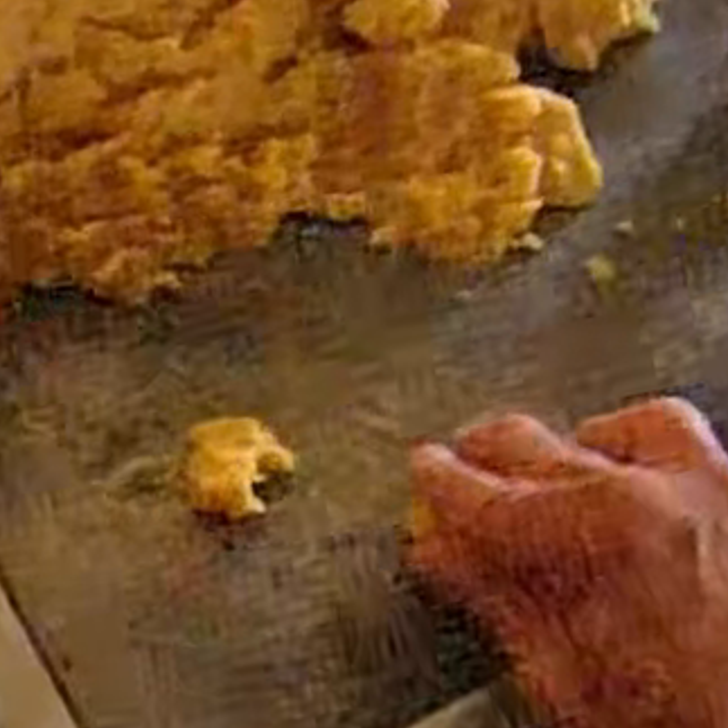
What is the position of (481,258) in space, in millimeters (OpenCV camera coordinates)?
(38, -35, 527)

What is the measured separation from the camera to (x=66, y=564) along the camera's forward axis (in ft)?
1.501

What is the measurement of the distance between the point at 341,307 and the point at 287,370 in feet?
0.095

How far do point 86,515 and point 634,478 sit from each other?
161 mm

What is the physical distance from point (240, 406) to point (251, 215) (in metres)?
0.066

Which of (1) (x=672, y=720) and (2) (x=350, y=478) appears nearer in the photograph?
(1) (x=672, y=720)

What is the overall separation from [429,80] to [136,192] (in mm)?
105

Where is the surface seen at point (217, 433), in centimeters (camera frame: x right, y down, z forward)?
(-4.4, 2.1, 47.6)

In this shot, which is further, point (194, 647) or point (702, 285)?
point (702, 285)

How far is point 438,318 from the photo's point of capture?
0.519 m

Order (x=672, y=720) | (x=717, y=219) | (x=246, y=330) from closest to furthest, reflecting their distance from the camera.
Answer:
(x=672, y=720), (x=246, y=330), (x=717, y=219)

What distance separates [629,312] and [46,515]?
20.2 centimetres

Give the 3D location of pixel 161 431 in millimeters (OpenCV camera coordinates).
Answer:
(-62, 21, 486)

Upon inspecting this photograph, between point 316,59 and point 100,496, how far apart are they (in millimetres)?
162

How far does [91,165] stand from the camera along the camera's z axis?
0.502 metres

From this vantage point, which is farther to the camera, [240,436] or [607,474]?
[240,436]

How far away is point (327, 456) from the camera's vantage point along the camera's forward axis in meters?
0.488

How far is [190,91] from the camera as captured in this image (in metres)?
0.512

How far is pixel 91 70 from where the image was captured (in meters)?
0.501

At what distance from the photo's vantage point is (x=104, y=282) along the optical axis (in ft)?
1.645

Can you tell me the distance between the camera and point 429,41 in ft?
1.736

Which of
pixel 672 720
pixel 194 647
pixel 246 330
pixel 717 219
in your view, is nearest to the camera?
pixel 672 720

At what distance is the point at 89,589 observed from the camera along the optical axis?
1.494ft
